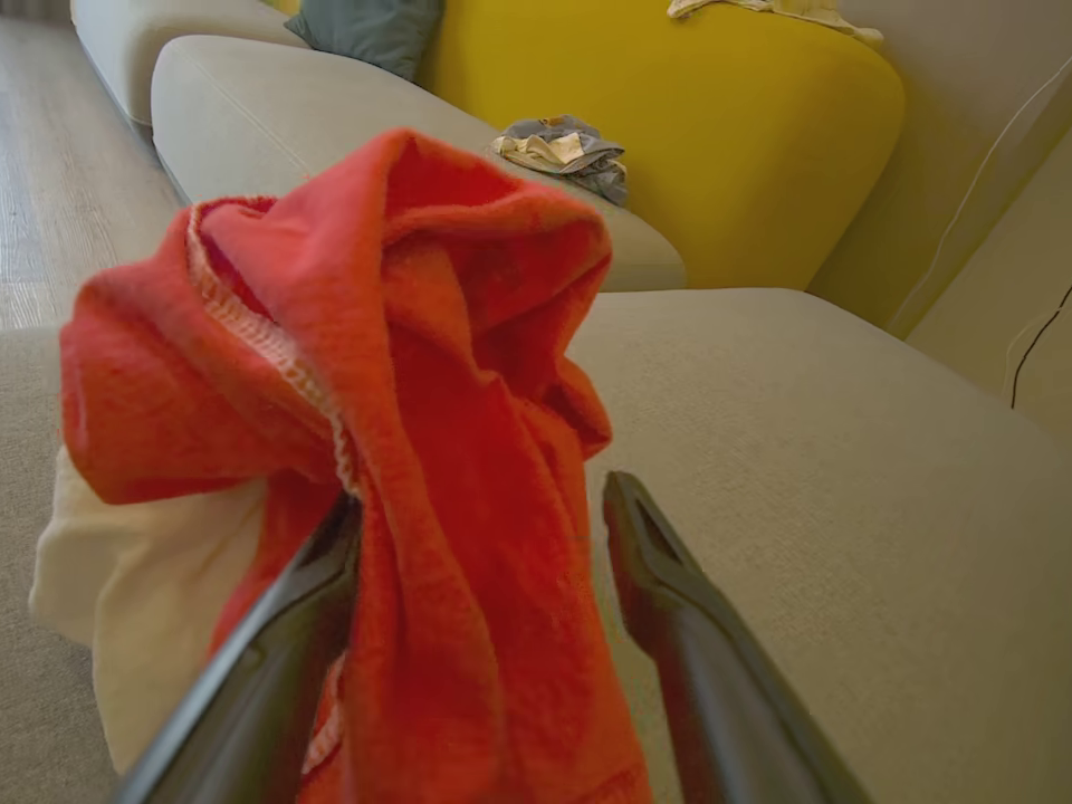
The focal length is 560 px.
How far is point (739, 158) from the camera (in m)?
0.831
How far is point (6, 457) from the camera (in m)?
0.248
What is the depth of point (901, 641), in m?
0.281
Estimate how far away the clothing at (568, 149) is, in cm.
86.0
